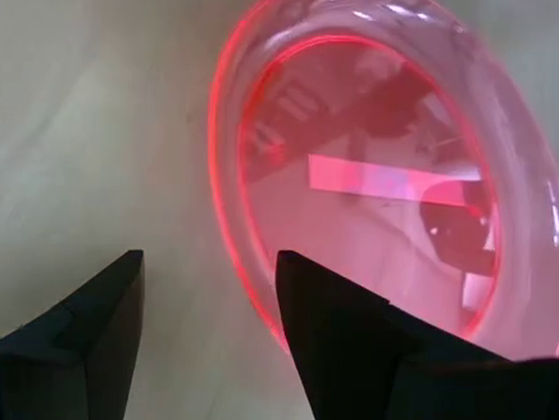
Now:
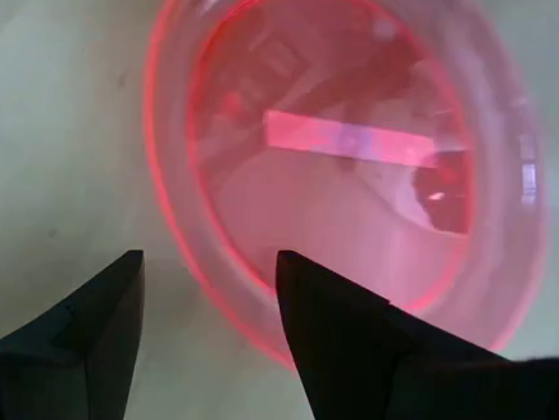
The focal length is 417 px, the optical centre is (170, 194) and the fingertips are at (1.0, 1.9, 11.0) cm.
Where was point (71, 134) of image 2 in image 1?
[137, 169]
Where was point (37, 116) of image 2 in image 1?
[109, 154]
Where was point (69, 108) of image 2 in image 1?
[137, 146]
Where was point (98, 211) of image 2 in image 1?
[156, 236]
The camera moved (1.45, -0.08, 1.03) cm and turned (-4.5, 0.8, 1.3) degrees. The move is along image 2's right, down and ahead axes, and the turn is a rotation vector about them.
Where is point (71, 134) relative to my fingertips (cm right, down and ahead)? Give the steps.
In image 1: (137, 169)
Lens distortion: small
Corrected for the turn = (137, 169) rotated by (4.5, -0.8, -1.3) degrees = (130, 137)
Disparity in x = 130 − 71 = 59 px
Pixels from centre = 130 − 170 = -40 px
Depth = (focal length × move right − pixels from centre × move ahead) ÷ disparity = (417 × 1.45 − (-40) × 1.03) ÷ 59 = (604.65 − (-41.2)) ÷ 59 = 645.85 ÷ 59 = 10.9 cm
Right of the camera = (x − centre x) × depth ÷ focal length = (71 − 170) × 10.9 ÷ 417 = -2.6 cm
Down from the camera = (y − centre y) × depth ÷ focal length = (134 − 194) × 10.9 ÷ 417 = -1.6 cm
From the fingertips = (right, down, depth) − fingertips = (-2.6, -1.6, 10.9) − (1.0, 1.9, 11.0) = (-3.6, -3.5, -0.1) cm
Would the fingertips close on that exact spot? no
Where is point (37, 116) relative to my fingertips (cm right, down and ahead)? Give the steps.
In image 1: (109, 154)
Lens distortion: small
Corrected for the turn = (109, 154) rotated by (4.5, -0.8, -1.3) degrees = (101, 122)
Disparity in x = 101 − 37 = 64 px
Pixels from centre = 101 − 170 = -69 px
Depth = (focal length × move right − pixels from centre × move ahead) ÷ disparity = (417 × 1.45 − (-69) × 1.03) ÷ 64 = (604.65 − (-71.07)) ÷ 64 = 675.72 ÷ 64 = 10.6 cm
Right of the camera = (x − centre x) × depth ÷ focal length = (37 − 170) × 10.6 ÷ 417 = -3.4 cm
Down from the camera = (y − centre y) × depth ÷ focal length = (116 − 194) × 10.6 ÷ 417 = -2.0 cm
From the fingertips = (right, down, depth) − fingertips = (-3.4, -2.0, 10.6) − (1.0, 1.9, 11.0) = (-4.4, -3.9, -0.4) cm
Would the fingertips close on that exact spot? no
